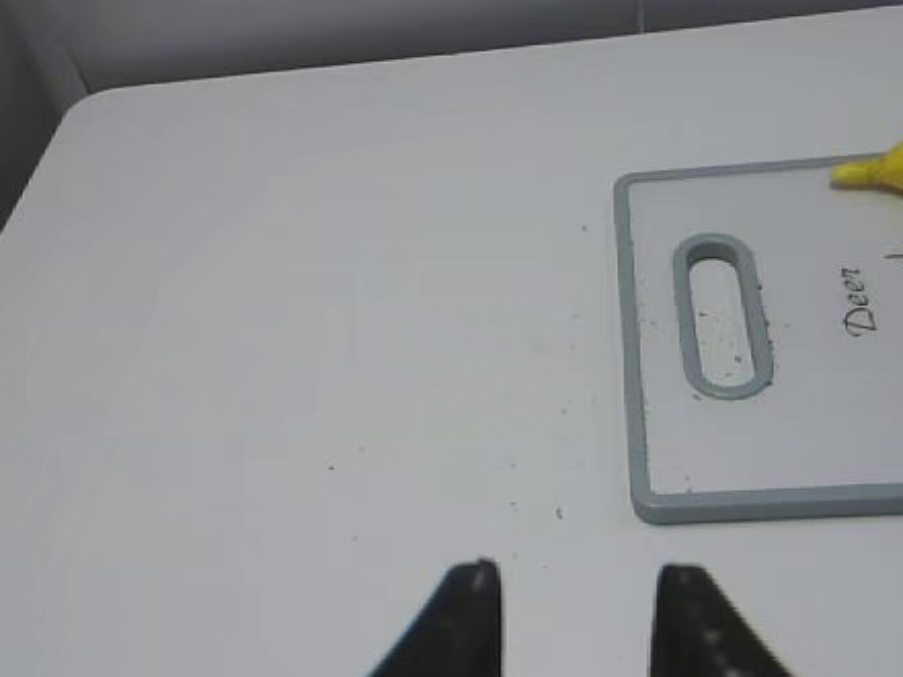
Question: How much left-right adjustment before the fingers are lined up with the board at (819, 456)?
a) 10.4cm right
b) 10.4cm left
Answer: a) 10.4cm right

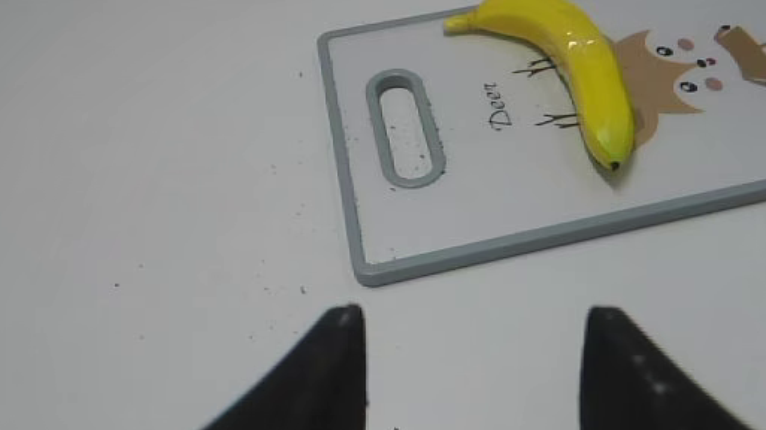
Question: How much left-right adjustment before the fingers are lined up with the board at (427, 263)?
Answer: 2.0cm left

